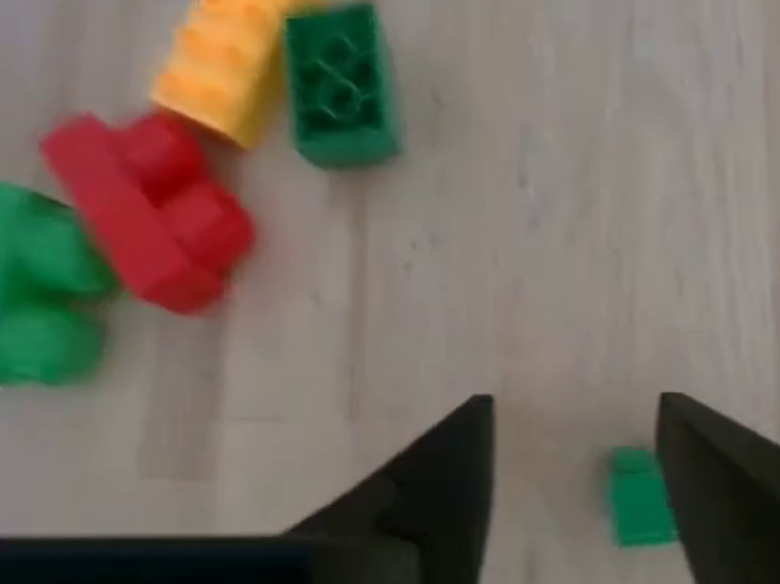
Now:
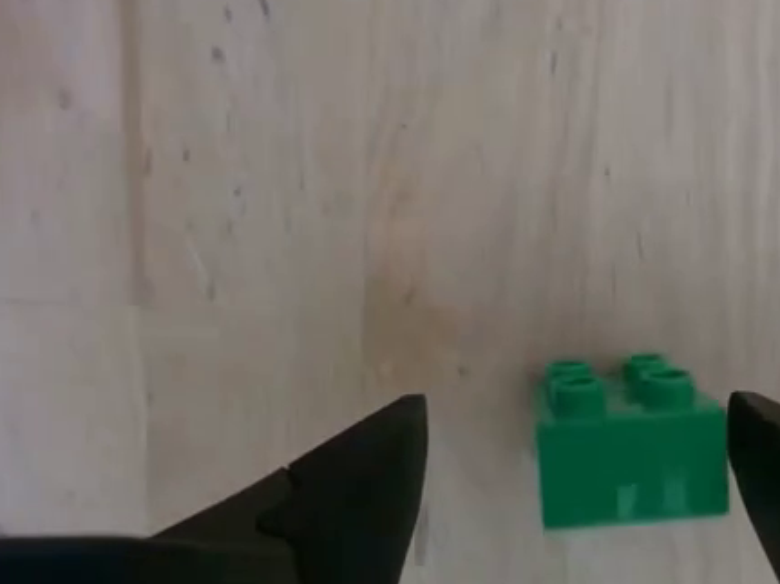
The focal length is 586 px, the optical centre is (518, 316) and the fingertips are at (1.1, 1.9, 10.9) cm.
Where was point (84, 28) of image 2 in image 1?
[332, 257]
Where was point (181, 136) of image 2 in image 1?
[384, 313]
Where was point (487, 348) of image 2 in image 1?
[575, 440]
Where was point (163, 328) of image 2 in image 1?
[366, 433]
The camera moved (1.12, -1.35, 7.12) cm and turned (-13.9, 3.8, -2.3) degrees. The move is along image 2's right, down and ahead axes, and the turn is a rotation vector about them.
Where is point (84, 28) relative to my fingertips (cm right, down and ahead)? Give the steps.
Match in image 1: (332, 257)
Lens distortion: small
Corrected for the turn = (332, 257) rotated by (13.9, -3.8, 2.3) degrees = (281, 94)
Shift in x = 281 - 84 = 197 px
Pixels from centre = 281 - 518 = -237 px
Depth = (focal length · move right - pixels from centre · move ahead) / shift = (586 · 1.12 - (-237) · 7.12) / 197 = (656.32 - (-1687.44)) / 197 = 2343.76 / 197 = 11.9 cm
Right of the camera = (x - centre x) · depth / focal length = (84 - 518) · 11.9 / 586 = -8.8 cm
Down from the camera = (y - centre y) · depth / focal length = (28 - 316) · 11.9 / 586 = -5.8 cm
Offset = (right, down, depth) - fingertips = (-8.8, -5.8, 11.9) - (1.1, 1.9, 10.9) = (-9.9, -7.7, 1.0) cm
Between the fingers? no
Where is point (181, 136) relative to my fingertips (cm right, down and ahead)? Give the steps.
Match in image 1: (384, 313)
Lens distortion: small
Corrected for the turn = (384, 313) rotated by (13.9, -3.8, 2.3) degrees = (340, 160)
Shift in x = 340 - 181 = 159 px
Pixels from centre = 340 - 518 = -178 px
Depth = (focal length · move right - pixels from centre · move ahead) / shift = (586 · 1.12 - (-178) · 7.12) / 159 = (656.32 - (-1267.36)) / 159 = 1923.68 / 159 = 12.1 cm
Right of the camera = (x - centre x) · depth / focal length = (181 - 518) · 12.1 / 586 = -7.0 cm
Down from the camera = (y - centre y) · depth / focal length = (136 - 316) · 12.1 / 586 = -3.7 cm
Offset = (right, down, depth) - fingertips = (-7.0, -3.7, 12.1) - (1.1, 1.9, 10.9) = (-8.1, -5.6, 1.2) cm
Between the fingers? no
